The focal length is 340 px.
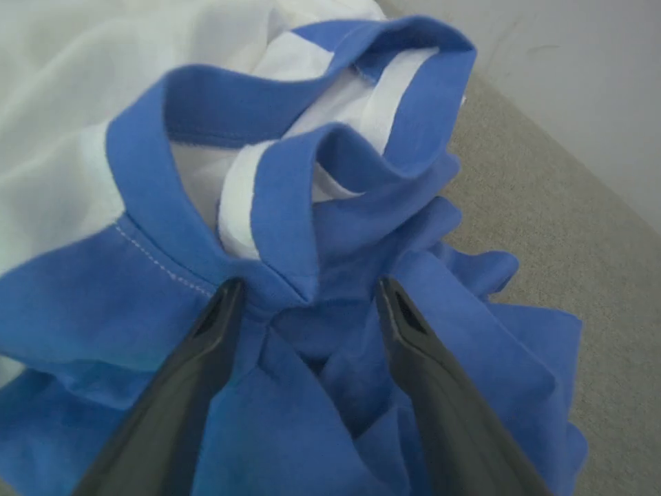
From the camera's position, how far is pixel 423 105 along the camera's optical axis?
5.50 inches

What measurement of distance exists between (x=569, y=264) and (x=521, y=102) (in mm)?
246

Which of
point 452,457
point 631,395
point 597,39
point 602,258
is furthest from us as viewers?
point 597,39

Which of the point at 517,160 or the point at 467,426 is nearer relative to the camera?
the point at 467,426

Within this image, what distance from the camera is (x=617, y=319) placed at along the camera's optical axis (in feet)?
0.782

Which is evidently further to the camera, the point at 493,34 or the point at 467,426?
the point at 493,34

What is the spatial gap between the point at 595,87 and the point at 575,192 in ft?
0.458

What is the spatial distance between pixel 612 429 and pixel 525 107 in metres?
0.347

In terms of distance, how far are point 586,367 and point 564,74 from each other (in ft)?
1.013

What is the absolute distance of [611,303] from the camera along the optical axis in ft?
0.801

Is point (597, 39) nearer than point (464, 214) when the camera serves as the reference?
No

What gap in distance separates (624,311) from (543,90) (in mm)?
258

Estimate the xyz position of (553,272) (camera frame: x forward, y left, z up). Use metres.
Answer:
(0.233, -0.151, -0.017)

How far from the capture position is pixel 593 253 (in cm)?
26.5

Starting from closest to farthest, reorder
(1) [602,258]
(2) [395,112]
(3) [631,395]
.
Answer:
(2) [395,112]
(3) [631,395]
(1) [602,258]

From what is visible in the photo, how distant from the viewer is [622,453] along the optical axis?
0.192 meters

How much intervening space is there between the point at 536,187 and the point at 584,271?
0.074 m

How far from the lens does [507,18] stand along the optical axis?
34.4 centimetres

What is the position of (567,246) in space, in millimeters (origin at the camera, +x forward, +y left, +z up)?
(254, -175, 1)

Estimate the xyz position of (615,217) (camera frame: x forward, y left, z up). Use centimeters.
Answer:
(31.0, -26.1, 2.8)

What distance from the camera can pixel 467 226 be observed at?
0.218m

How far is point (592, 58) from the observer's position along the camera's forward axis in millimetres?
329

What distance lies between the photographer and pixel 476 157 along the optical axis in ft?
0.847
